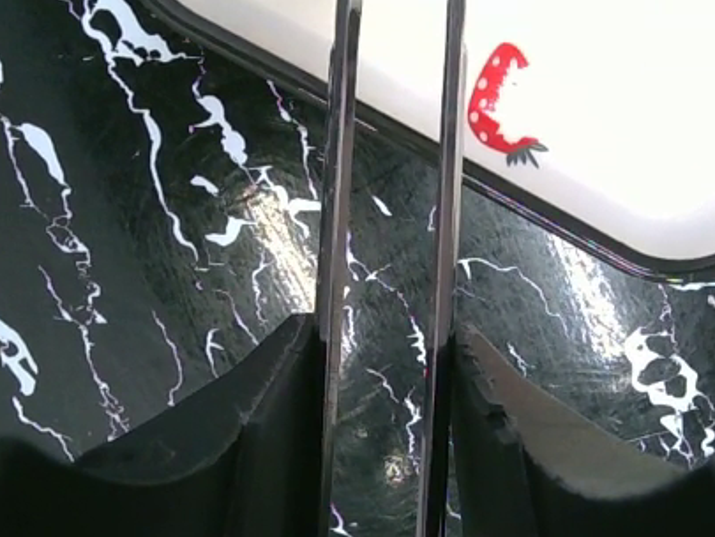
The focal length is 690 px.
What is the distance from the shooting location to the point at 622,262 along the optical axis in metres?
0.251

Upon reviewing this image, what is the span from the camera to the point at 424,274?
0.274m

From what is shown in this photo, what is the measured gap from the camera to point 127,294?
286mm

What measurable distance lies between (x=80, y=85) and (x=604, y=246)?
206mm

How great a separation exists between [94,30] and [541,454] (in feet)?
0.793

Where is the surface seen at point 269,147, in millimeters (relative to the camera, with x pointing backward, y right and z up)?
(-265, -34, 47)

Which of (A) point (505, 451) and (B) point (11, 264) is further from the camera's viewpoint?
(B) point (11, 264)

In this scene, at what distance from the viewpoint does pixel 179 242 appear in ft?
0.913

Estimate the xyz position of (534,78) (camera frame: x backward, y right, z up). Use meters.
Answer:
(-0.246, 0.064, 0.069)

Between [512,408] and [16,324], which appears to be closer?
[512,408]

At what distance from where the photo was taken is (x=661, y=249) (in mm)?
251

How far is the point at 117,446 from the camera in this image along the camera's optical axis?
0.266 feet

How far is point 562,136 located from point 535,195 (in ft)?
0.078

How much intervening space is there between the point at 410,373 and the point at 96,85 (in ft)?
0.549

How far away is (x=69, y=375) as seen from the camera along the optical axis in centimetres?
29.8

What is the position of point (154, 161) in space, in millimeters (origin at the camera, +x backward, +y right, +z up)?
(-270, -78, 42)

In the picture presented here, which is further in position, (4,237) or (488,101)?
(4,237)

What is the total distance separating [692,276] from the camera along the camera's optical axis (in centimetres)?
25.0

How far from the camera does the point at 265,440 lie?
9.4 centimetres

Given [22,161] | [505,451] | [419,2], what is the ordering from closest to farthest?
1. [505,451]
2. [419,2]
3. [22,161]

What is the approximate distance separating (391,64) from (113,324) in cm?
15.5

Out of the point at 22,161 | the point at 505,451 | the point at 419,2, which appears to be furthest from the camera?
the point at 22,161

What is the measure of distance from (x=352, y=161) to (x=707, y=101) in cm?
13.3
